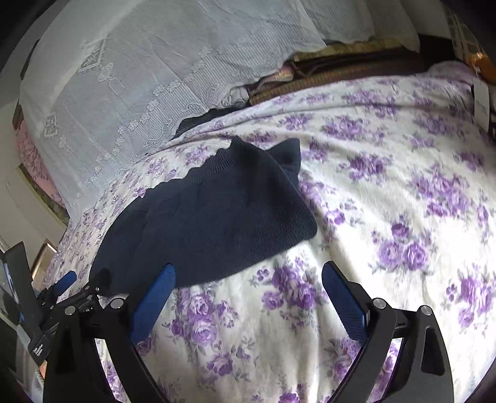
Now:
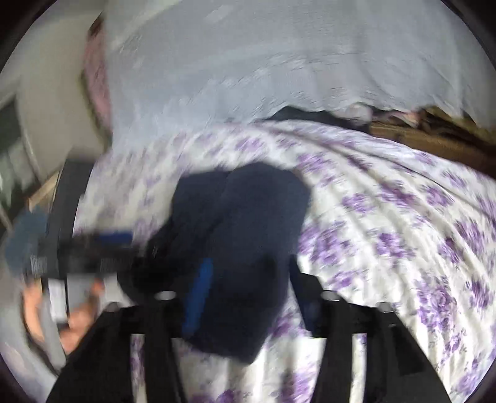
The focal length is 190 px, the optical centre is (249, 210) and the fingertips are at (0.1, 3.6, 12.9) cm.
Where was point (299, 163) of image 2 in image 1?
[186, 162]
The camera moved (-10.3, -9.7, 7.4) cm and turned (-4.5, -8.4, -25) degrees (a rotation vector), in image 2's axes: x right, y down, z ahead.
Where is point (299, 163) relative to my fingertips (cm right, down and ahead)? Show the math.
In image 1: (186, 162)
Lens distortion: small
Without the rotation = (186, 162) rotated by (4.5, 8.4, 25) degrees = (243, 131)
Parallax in x = 243 - 299 = -56 px
Pixels from centre = 243 - 249 = -6 px
Depth = (focal length × move right - pixels from centre × move ahead) / parallax = (190 × (-10.3) - (-6) × 7.4) / (-56) = (-1957 - (-44.4)) / (-56) = -1912.6 / (-56) = 34.2 cm
Right of the camera ≈ 9.5 cm
Down from the camera ≈ -8.9 cm
Offset = (right, down, depth) - fingertips = (9.5, -8.9, 34.2) - (0.1, 3.6, 12.9) = (9.4, -12.5, 21.3) cm
Between the fingers? no
